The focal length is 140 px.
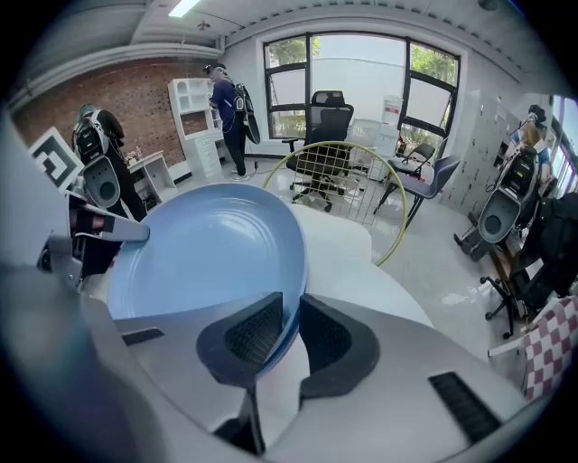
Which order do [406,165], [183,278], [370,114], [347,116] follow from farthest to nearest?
[370,114]
[406,165]
[347,116]
[183,278]

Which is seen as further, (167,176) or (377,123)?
(167,176)

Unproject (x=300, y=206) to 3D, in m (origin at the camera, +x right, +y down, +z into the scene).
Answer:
(0.040, -0.085, 0.607)

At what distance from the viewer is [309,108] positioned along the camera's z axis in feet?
3.910

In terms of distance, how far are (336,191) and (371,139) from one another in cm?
80.4

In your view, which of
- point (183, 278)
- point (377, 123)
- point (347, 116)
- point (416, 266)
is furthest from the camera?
point (377, 123)

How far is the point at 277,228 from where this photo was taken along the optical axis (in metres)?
0.141

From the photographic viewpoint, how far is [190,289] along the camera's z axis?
126 mm

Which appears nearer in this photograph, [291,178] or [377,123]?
[377,123]

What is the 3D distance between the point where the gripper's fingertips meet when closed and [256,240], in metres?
0.063

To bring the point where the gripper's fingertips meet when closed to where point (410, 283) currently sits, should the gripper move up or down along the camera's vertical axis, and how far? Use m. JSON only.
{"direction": "down", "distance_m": 0.356}

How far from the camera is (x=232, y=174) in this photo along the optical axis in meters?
2.229

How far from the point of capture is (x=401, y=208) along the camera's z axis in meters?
1.372

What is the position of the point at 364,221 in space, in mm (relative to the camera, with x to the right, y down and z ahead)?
(707, -44, 1231)

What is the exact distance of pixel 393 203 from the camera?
4.764 feet

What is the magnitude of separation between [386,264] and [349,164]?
39.22 inches

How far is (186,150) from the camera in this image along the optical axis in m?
2.032

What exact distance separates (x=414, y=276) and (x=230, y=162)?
3.605 metres

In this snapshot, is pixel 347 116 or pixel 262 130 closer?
pixel 347 116

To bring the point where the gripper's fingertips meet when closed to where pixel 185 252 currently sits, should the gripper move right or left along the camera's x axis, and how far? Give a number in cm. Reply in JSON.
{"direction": "left", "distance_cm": 12.3}

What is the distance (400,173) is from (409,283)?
1071 mm

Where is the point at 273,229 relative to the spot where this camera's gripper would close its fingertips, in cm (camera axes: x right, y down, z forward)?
(-1.2, -4.9, 3.7)

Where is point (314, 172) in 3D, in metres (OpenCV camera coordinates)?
(0.196, -0.447, 1.094)

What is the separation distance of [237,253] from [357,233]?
1.465 ft

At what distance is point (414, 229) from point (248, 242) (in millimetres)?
1633

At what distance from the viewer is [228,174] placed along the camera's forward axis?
2256mm

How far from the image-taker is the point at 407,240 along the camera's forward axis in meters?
1.018
